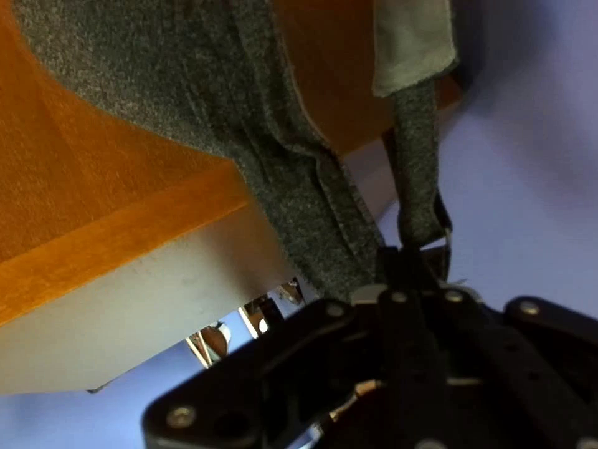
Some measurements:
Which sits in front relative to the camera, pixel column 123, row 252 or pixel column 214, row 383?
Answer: pixel column 214, row 383
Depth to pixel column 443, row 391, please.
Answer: 8.2 centimetres
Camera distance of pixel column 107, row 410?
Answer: 353.9 centimetres
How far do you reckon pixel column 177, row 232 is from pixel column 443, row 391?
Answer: 21.2 centimetres
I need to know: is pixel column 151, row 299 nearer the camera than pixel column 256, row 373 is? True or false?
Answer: false
